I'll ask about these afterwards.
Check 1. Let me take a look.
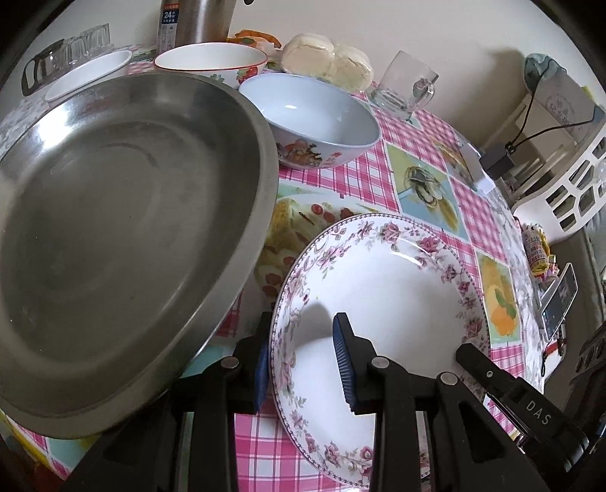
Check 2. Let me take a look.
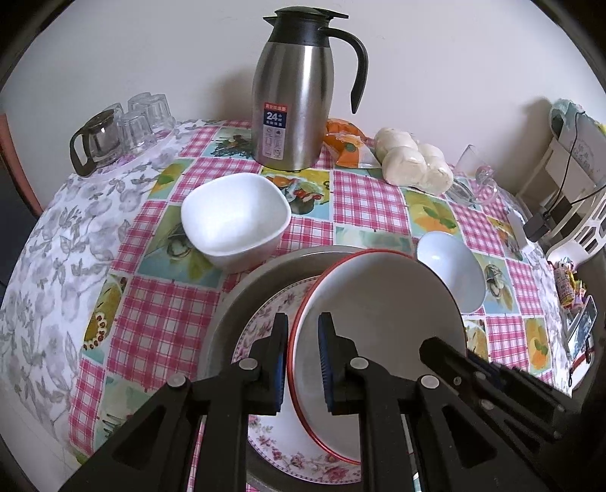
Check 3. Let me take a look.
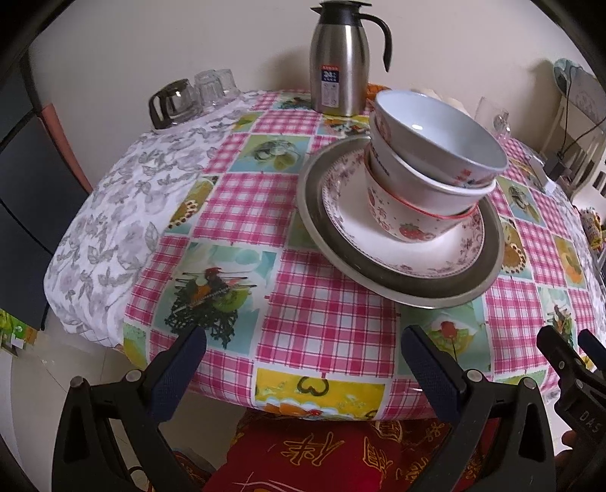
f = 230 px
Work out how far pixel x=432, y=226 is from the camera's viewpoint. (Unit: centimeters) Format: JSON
{"value_cm": 16.4}

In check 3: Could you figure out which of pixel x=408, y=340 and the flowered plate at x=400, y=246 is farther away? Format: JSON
{"value": "flowered plate at x=400, y=246"}

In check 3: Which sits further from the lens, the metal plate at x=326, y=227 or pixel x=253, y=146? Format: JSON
{"value": "pixel x=253, y=146"}

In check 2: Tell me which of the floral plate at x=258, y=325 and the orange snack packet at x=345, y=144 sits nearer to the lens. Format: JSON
{"value": "floral plate"}

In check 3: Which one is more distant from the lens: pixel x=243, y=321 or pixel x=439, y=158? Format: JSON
{"value": "pixel x=243, y=321"}

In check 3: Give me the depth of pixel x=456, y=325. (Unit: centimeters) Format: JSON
{"value_cm": 19.2}

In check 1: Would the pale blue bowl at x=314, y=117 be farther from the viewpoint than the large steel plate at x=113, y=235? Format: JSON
{"value": true}

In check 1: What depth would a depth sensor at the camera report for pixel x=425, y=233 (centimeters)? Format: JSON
{"value_cm": 16.0}

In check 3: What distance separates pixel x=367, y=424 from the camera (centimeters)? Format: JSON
{"value_cm": 22.6}

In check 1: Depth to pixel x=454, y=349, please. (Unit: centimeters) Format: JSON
{"value_cm": 14.4}

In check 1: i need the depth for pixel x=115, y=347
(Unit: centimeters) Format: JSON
{"value_cm": 7.1}

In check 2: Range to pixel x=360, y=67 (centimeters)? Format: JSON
{"value_cm": 22.4}

